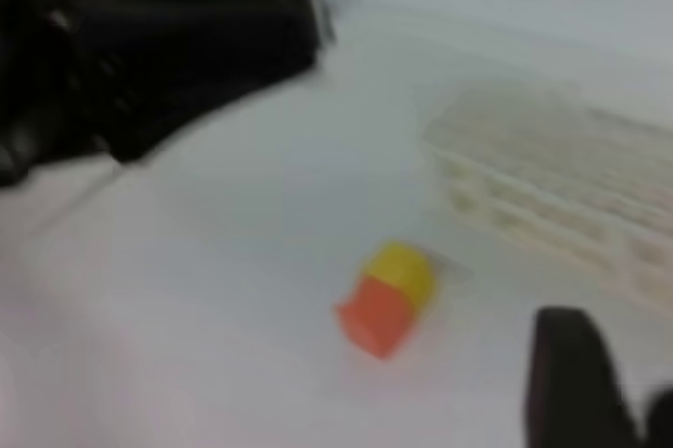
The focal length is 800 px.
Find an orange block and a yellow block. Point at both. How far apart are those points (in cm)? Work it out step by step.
Orange block: pixel (376, 318), depth: about 51.5 cm
Yellow block: pixel (398, 265), depth: about 53.9 cm
Gap in the image plane: about 3.4 cm
Depth gap = 53.9 - 51.5 = 2.4 cm
Total distance = sqrt(gap in the image plane^2 + depth gap^2) = sqrt(3.4^2 + 2.4^2) = 4.2 cm
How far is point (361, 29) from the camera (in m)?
0.898
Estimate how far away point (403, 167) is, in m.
0.675
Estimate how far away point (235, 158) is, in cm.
75.1
